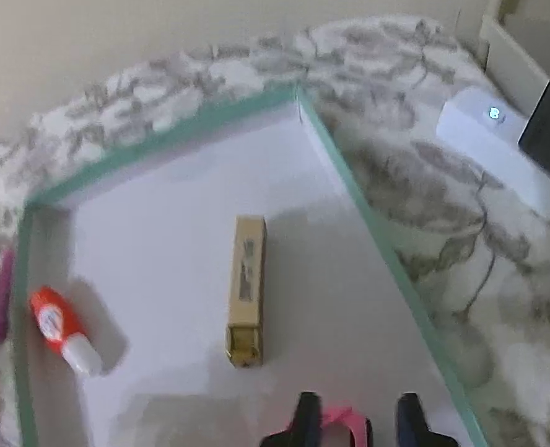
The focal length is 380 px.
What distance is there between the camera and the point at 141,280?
23.1cm

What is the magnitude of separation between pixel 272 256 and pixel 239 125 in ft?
0.373

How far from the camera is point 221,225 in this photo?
24.3cm

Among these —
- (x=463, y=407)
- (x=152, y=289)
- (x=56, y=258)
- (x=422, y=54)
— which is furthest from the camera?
(x=422, y=54)

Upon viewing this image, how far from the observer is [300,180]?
0.253 metres

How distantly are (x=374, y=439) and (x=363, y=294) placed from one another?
7.8 cm

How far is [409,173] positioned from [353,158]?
40 millimetres

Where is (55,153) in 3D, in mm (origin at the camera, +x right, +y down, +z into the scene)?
(-223, -81, 337)

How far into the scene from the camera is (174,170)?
27.9 centimetres

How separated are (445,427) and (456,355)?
0.130ft

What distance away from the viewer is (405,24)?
372 millimetres

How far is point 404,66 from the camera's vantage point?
32.5 cm

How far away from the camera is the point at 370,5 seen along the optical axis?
38.8 centimetres

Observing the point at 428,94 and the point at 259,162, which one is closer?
the point at 259,162

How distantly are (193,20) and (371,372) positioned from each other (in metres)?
0.398

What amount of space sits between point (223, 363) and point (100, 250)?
0.417ft

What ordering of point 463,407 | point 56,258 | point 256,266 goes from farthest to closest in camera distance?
point 56,258
point 256,266
point 463,407

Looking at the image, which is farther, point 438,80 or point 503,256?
point 438,80

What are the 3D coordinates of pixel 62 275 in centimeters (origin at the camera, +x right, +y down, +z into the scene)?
(-15.7, 2.9, 24.7)

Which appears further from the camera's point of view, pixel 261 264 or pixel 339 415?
pixel 261 264

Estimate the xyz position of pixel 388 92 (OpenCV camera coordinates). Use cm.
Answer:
(8.9, -11.4, 30.2)

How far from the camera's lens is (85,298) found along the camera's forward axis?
0.232 meters

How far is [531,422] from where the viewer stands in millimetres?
145
